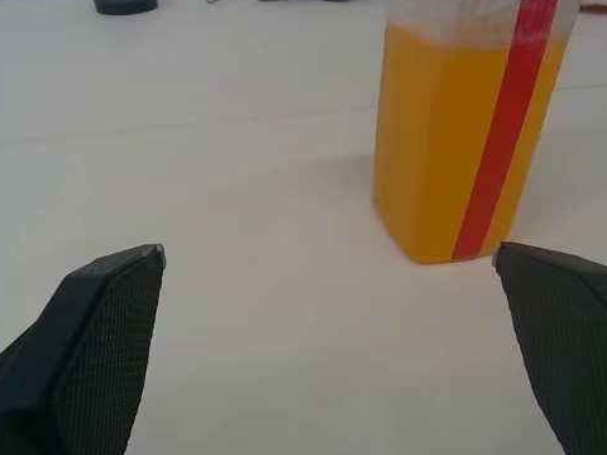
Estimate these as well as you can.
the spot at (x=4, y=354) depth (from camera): 6.2 centimeters
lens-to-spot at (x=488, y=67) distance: 14.8 centimeters
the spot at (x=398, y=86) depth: 17.6 centimeters
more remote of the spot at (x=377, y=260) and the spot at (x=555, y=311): the spot at (x=377, y=260)
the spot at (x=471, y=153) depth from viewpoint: 16.2 centimeters
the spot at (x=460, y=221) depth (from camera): 17.7 centimeters
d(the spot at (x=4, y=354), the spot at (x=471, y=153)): 14.2 centimeters
